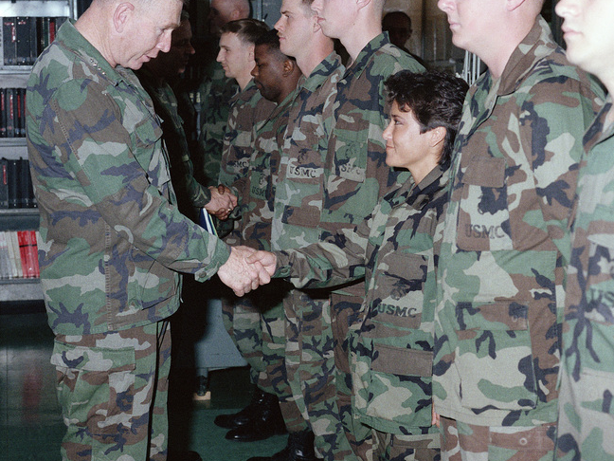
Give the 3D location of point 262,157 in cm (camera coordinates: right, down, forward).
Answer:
(-20, -33, 372)

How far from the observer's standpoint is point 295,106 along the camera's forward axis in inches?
126

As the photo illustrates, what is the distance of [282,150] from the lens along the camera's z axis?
2.95m

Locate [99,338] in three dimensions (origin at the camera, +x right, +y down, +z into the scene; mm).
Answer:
(-576, 298, 2261)

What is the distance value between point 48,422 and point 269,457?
1.18 metres

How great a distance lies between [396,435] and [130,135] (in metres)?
1.10

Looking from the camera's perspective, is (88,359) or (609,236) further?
(88,359)

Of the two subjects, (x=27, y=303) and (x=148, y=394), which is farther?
(x=27, y=303)

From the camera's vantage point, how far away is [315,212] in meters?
2.83

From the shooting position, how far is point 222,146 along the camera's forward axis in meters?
4.92

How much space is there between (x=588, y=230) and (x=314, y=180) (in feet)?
4.98

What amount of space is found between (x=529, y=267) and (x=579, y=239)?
0.76ft

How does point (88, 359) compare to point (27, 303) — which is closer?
point (88, 359)

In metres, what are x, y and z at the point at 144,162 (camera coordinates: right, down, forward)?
(-0.46, -0.19, 2.32)

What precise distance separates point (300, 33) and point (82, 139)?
1300 mm

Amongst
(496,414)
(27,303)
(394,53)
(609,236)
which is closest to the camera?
(609,236)

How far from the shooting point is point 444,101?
221 cm

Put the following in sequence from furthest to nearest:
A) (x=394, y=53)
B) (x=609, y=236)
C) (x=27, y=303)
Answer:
(x=27, y=303) → (x=394, y=53) → (x=609, y=236)

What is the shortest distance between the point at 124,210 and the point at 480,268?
0.99m

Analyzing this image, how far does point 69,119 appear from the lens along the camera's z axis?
7.12 ft

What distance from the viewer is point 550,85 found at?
166 cm

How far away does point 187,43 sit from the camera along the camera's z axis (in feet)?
14.6

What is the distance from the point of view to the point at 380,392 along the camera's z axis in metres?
2.18
